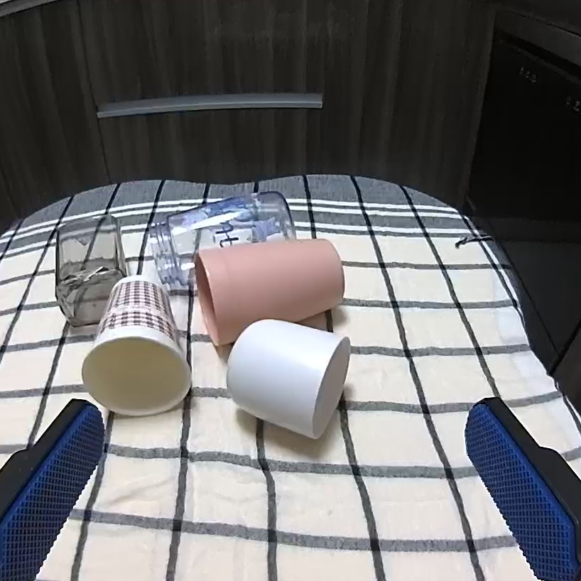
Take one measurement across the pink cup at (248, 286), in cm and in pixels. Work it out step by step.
Physical span ≈ 11.9 cm
Opposite edges: (199, 301), (340, 261)
Span in pixels = √((340 - 199)² + (301 - 261)²) = 147 px
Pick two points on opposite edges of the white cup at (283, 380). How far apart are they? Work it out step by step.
Physical span ≈ 6.3 cm
Opposite edges: (269, 422), (302, 325)
Span in pixels = √((302 - 269)² + (422 - 325)²) = 102 px
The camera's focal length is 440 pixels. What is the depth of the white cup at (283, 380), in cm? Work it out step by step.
Distance from the camera = focal length · physical span / span in pixels = 440 · 6.3 / 102 = 27.2 cm
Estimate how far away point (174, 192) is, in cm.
53.1
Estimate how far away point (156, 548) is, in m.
0.213
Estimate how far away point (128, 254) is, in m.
0.436
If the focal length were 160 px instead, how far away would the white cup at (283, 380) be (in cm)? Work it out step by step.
Distance from the camera = focal length · physical span / span in pixels = 160 · 6.3 / 102 = 9.9 cm
